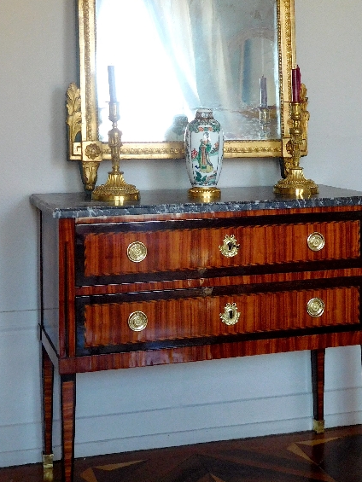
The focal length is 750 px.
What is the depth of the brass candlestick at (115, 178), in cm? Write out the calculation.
Edge pixels: (117, 103), (97, 201)
Physical span ≈ 32.1 cm
Span in pixels = √((117 − 97)² + (201 − 103)²) = 100 px
Distance from the camera = focal length × physical span ÷ span in pixels = 750 × 32.1 ÷ 100 = 240.8 cm
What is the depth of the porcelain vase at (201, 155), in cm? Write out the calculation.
Edge pixels: (203, 109), (203, 202)
Physical span ≈ 31.7 cm
Span in pixels = 202 − 109 = 93 px
Distance from the camera = focal length × physical span ÷ span in pixels = 750 × 31.7 ÷ 93 = 255.6 cm
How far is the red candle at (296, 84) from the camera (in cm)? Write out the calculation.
Edge pixels: (296, 66), (296, 102)
Physical span ≈ 12.9 cm
Span in pixels = 102 − 66 = 36 px
Distance from the camera = focal length × physical span ÷ span in pixels = 750 × 12.9 ÷ 36 = 268.8 cm
